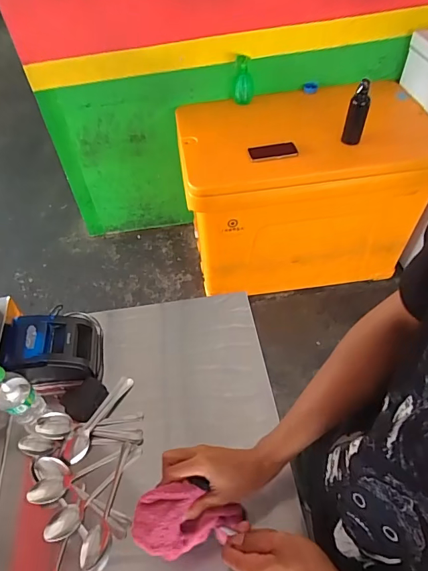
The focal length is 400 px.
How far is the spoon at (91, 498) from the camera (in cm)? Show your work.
Edges: (44, 539), (141, 448)
Real size parallel to the image plane ≈ 20.8 cm
Size in the image = √((141 − 44)² + (539 − 448)²) = 133 px
Depth = focal length × real size ÷ size in the image = 400 × 20.8 ÷ 133 = 62.6 cm
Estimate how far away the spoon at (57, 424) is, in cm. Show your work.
Edges: (34, 422), (139, 422)
Real size parallel to the image plane ≈ 18.3 cm
Size in the image = 139 − 34 = 105 px
Depth = focal length × real size ÷ size in the image = 400 × 18.3 ÷ 105 = 69.7 cm
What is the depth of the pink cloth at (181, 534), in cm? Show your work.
Edges: (133, 540), (241, 505)
Real size parallel to the image plane ≈ 13.5 cm
Size in the image = √((241 − 133)² + (540 − 505)²) = 114 px
Depth = focal length × real size ÷ size in the image = 400 × 13.5 ÷ 114 = 47.4 cm
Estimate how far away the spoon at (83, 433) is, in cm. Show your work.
Edges: (125, 377), (67, 461)
Real size parallel to the image plane ≈ 18.2 cm
Size in the image = √((125 − 67)² + (461 − 377)²) = 102 px
Depth = focal length × real size ÷ size in the image = 400 × 18.2 ÷ 102 = 71.4 cm
